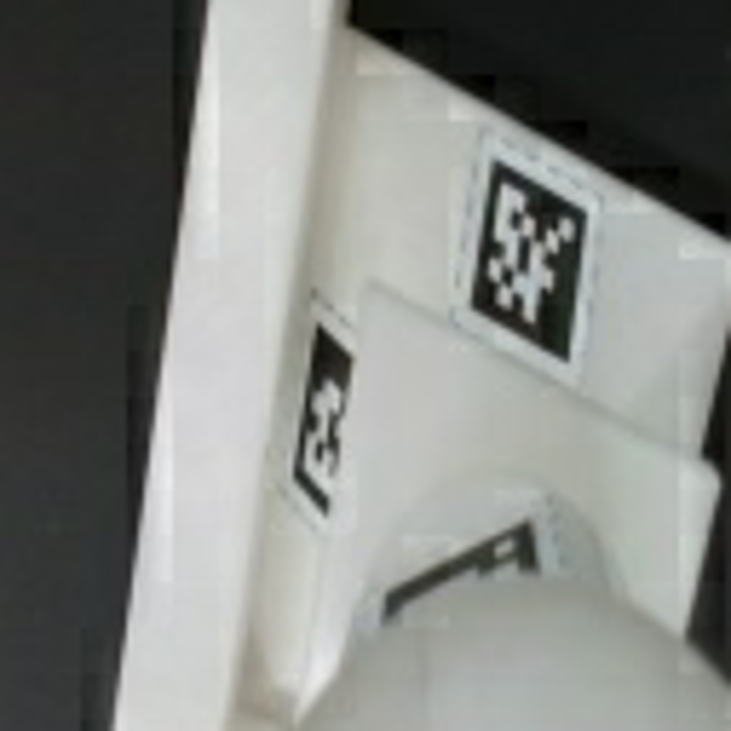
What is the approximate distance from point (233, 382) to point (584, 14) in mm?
82

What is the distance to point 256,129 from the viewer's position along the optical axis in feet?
0.538

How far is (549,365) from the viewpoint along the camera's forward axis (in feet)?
0.556

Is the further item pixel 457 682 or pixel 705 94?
pixel 705 94

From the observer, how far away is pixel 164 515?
0.578ft

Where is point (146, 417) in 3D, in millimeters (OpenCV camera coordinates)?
(-48, 7, 205)

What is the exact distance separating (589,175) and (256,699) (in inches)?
3.70

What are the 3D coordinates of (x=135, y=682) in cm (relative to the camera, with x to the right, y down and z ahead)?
(-4.5, 3.5, 18.3)

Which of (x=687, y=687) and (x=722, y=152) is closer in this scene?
(x=687, y=687)

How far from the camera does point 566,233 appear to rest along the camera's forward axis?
0.579ft

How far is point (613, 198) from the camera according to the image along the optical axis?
0.179m

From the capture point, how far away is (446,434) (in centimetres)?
13.4

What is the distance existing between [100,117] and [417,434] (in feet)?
0.313

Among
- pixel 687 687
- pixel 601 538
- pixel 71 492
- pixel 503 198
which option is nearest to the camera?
pixel 687 687

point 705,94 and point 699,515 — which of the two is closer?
point 699,515

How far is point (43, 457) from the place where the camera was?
208mm

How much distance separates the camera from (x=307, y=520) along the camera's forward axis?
0.192m

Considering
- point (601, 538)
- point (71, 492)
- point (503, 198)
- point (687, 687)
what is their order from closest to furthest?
point (687, 687) → point (601, 538) → point (503, 198) → point (71, 492)

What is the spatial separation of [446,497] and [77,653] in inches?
4.52

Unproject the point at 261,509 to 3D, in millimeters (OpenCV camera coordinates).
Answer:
(-20, 16, 181)

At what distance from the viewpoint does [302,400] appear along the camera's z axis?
7.41 inches

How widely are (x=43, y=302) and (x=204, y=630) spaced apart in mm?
58

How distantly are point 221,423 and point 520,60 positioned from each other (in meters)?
0.073
